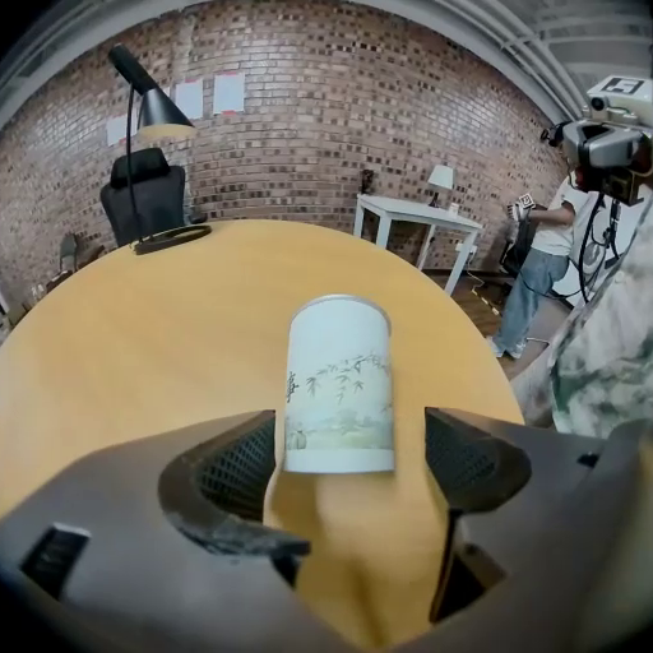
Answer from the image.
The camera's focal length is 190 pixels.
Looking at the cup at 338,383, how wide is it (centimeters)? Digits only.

5.6

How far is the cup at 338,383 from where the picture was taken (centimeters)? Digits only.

8.9

